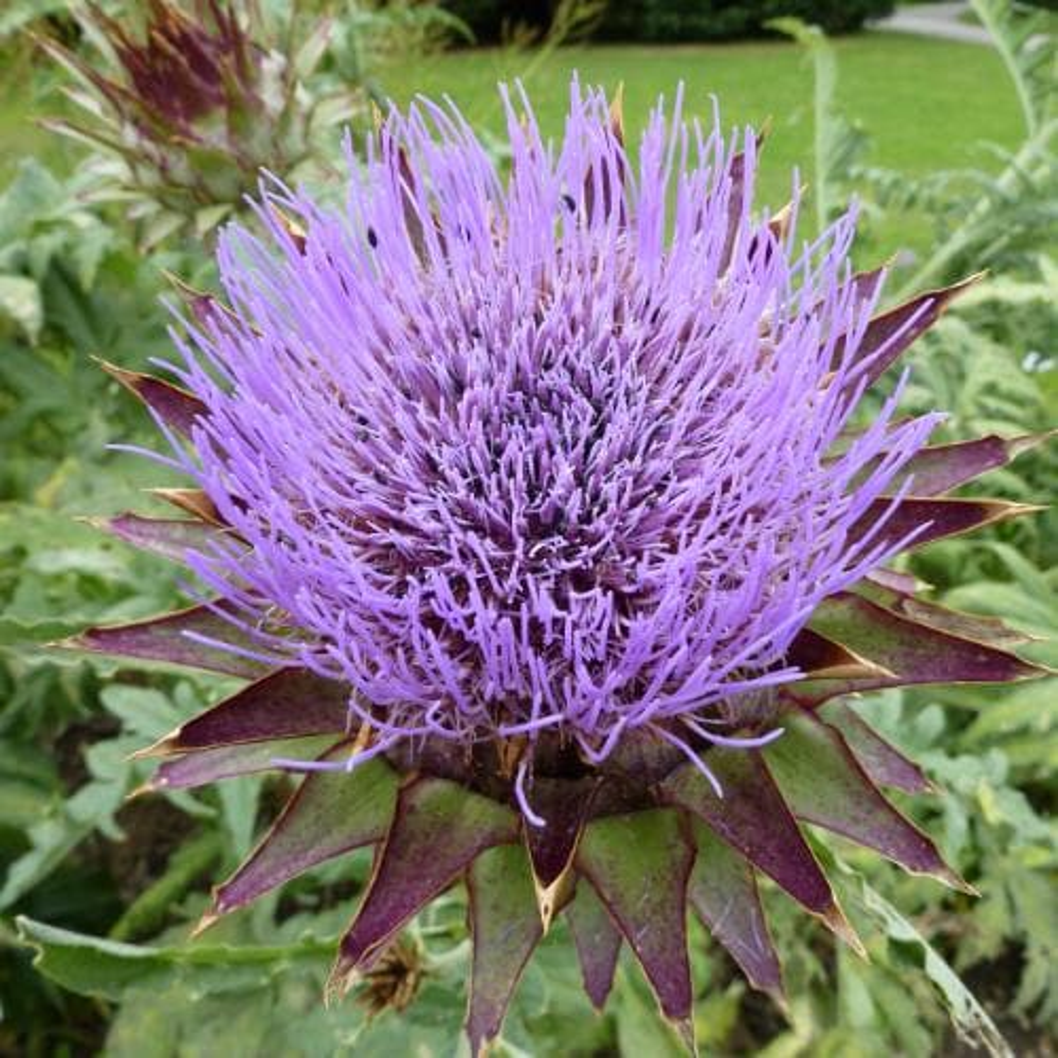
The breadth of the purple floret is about 89 mm.
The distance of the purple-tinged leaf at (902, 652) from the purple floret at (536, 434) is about 57 mm.
